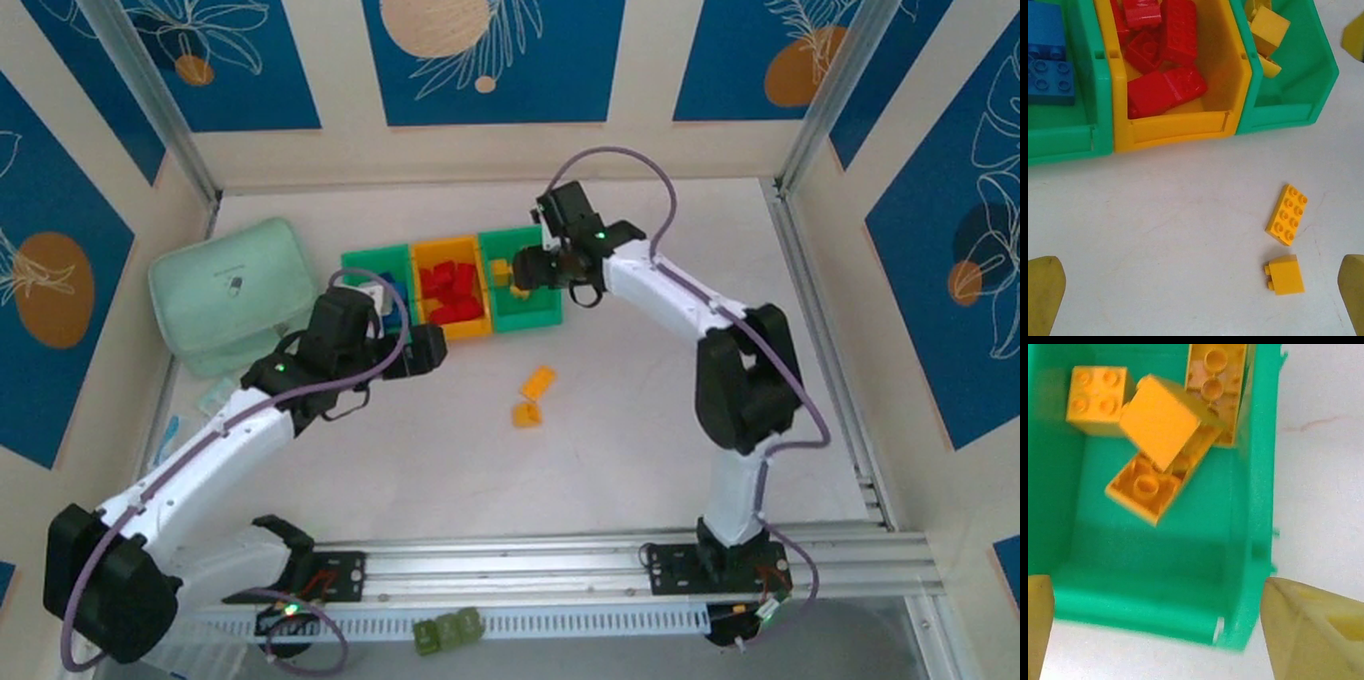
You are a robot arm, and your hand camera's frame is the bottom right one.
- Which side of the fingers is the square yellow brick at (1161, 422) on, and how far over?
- right: 0.2 centimetres
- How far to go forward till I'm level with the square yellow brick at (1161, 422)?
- ~8.9 centimetres
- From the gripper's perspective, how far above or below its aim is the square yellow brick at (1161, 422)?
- up: 1.8 centimetres
